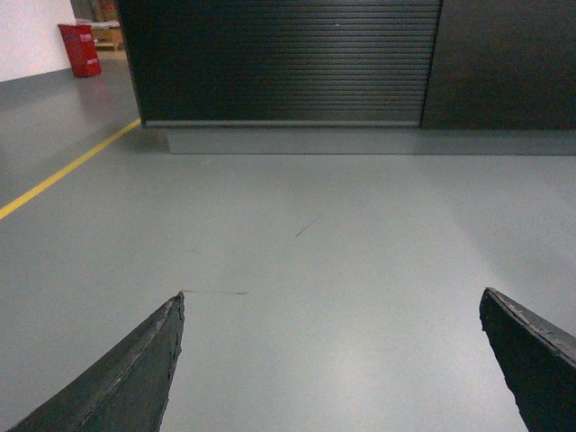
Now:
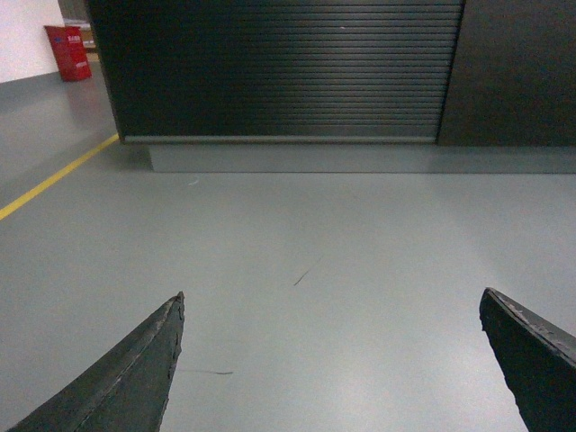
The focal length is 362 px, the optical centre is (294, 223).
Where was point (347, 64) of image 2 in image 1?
[342, 56]
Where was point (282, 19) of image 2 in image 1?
[286, 17]
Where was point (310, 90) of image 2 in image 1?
[310, 79]
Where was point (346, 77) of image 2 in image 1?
[342, 68]
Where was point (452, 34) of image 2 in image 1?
[432, 31]
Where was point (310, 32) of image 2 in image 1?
[310, 29]
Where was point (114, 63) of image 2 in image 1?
[139, 55]
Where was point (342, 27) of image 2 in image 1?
[337, 24]
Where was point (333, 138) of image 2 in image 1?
[330, 122]
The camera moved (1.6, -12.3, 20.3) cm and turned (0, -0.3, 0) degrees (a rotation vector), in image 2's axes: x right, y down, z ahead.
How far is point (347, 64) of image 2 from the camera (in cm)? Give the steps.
Same point in image 1: (342, 56)
Lens distortion: small
Without the rotation = (342, 56) rotated by (0, 0.3, 0) degrees = (344, 56)
Disparity in y = 56 - 64 = -8 px, too small to triangulate
Depth by eye: about 133.7 cm
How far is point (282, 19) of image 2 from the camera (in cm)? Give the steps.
Same point in image 1: (286, 17)
Lens distortion: small
Without the rotation = (286, 17) rotated by (0, 0.3, 0) degrees = (288, 17)
Disparity in x = 288 - 282 = 6 px, too small to triangulate
Depth by eye: about 127.0 cm
